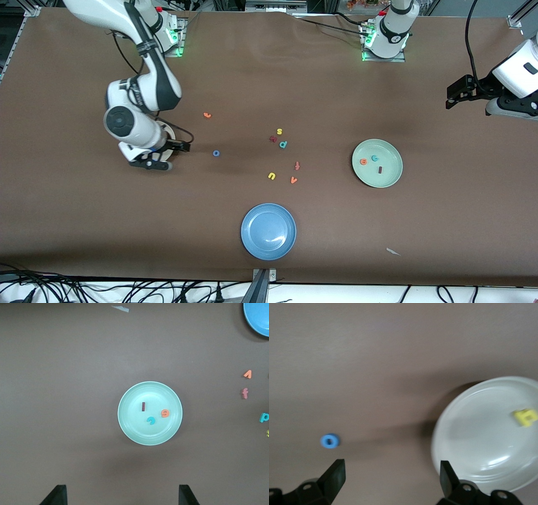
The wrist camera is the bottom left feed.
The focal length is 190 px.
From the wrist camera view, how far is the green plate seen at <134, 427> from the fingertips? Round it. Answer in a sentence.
The gap between the jaw tips and the green plate seen at <134, 427> is about 0.44 meters.
